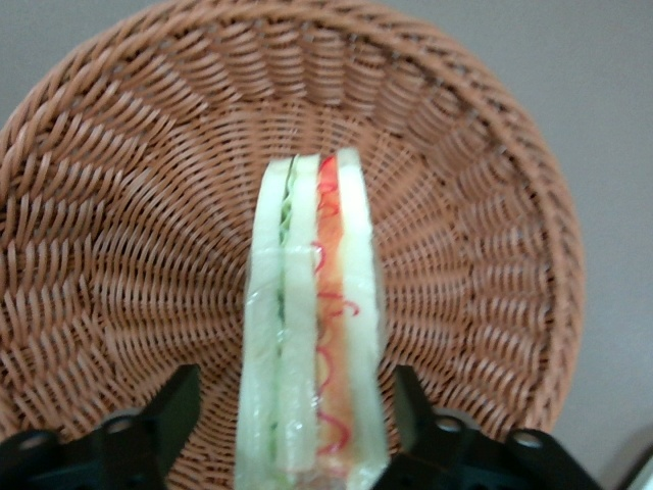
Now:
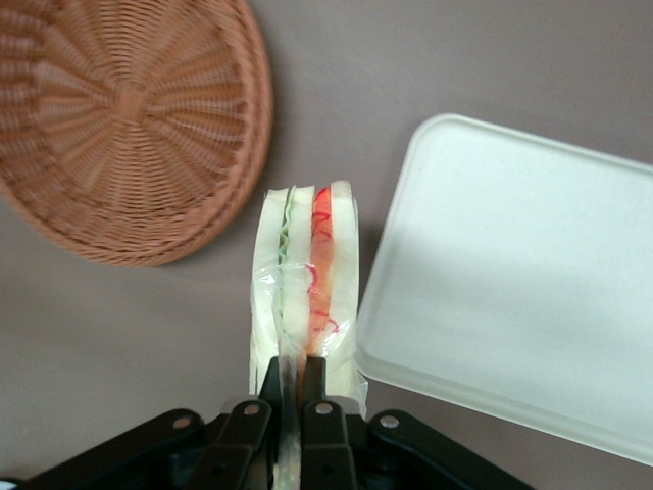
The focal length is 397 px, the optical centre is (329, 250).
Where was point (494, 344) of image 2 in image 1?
out of view
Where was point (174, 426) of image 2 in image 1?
on the gripper
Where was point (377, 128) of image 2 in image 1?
[611, 422]
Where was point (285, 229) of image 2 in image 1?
moved
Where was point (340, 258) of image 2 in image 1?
moved
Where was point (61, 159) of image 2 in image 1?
[113, 332]
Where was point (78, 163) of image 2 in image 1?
[143, 348]
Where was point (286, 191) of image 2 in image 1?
moved
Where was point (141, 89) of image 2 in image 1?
hidden
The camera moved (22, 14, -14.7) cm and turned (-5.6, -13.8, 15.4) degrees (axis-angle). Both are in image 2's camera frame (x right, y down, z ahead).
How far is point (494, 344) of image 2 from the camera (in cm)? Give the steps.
Match in image 1: out of view, so can't triangulate
Estimated depth ~ 38.8 cm
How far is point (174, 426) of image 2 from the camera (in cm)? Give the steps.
Match in image 1: it moves with the camera, so can't triangulate
Estimated depth ~ 10.6 cm
